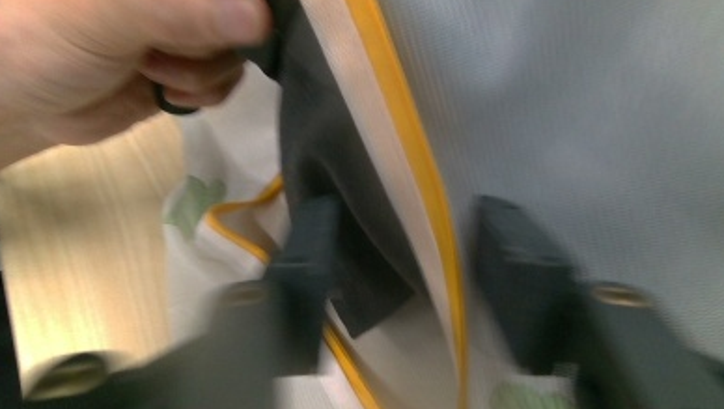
| farther-by pixel (159, 174) vs the orange hem at pixel (413, 167) (mm) | 160 |
| viewer distance to pixel (700, 180) (mm) | 100 |
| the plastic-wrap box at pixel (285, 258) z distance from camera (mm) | not found |
